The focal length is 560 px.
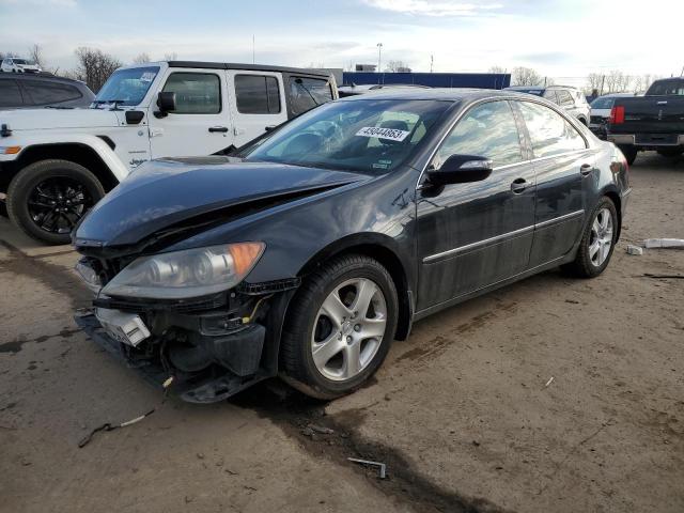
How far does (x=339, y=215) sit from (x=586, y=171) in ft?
8.49

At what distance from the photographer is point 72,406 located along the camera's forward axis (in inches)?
114

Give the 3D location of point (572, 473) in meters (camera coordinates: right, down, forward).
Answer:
(0.98, 0.92, 2.39)

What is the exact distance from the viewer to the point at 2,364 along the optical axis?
3334mm

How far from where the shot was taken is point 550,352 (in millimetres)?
3541

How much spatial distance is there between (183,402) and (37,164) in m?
4.26

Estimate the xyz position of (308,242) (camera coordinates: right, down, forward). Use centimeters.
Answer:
(-16, -7, 264)

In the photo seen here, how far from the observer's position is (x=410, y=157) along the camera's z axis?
10.6 feet

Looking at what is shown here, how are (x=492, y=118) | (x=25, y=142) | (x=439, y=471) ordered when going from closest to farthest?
(x=439, y=471)
(x=492, y=118)
(x=25, y=142)

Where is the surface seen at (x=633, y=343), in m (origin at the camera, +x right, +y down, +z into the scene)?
(1.90, 0.57, 3.67)

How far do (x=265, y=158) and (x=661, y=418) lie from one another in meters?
2.74

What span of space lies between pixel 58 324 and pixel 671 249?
5794 mm

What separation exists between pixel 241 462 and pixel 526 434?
4.37ft

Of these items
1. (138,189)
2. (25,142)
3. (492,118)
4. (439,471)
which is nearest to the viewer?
(439,471)

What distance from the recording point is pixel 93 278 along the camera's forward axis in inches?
114

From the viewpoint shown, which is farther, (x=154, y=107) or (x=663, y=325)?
(x=154, y=107)

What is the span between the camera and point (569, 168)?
426cm

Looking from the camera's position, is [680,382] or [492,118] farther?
[492,118]

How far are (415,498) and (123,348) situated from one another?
1539 millimetres

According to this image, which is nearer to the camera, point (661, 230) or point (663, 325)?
point (663, 325)

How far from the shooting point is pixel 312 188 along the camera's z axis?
2.93 meters

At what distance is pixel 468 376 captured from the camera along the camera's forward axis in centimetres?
322

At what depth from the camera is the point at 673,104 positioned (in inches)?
434
